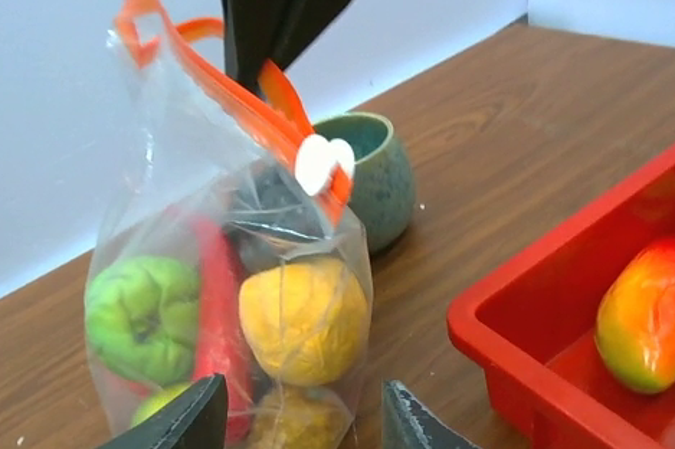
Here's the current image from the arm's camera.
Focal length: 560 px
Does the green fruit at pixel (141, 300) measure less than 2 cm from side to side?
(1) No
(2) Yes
(1) No
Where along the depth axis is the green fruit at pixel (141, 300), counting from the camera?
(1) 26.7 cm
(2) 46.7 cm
(1) 26.7 cm
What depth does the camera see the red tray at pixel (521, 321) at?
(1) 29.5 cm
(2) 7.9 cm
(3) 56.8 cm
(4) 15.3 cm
(1) 29.5 cm
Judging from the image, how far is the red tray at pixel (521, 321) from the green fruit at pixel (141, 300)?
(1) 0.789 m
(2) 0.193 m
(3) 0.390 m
(2) 0.193 m
